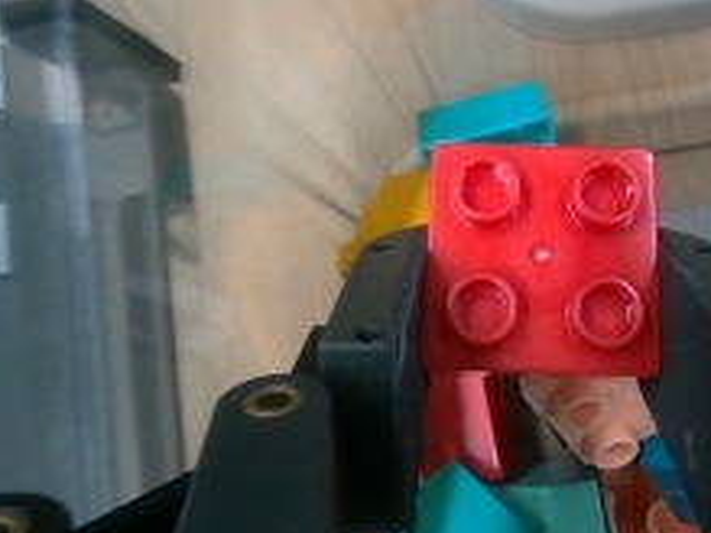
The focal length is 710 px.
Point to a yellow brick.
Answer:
[391, 216]

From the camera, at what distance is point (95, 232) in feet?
0.305

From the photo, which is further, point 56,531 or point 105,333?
point 105,333

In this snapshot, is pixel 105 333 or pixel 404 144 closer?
pixel 105 333

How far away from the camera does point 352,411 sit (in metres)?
0.077

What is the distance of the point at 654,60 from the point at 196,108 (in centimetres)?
14.1

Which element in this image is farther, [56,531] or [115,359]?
[115,359]

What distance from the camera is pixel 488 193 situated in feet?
0.329

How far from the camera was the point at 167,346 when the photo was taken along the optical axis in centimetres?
9.8

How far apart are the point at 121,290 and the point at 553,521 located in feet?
0.338

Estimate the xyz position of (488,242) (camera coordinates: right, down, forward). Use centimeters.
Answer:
(1.9, -0.3, 9.9)

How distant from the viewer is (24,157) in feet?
0.299

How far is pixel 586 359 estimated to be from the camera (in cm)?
9.3

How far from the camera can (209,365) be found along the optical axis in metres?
0.212

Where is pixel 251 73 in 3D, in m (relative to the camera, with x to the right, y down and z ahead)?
(-0.030, -0.058, 0.219)

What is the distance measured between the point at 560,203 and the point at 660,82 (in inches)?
4.60

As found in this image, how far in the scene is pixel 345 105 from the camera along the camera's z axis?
211 millimetres

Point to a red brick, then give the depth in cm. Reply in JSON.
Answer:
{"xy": [543, 261], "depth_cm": 9.6}

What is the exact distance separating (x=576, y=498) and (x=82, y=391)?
0.103m
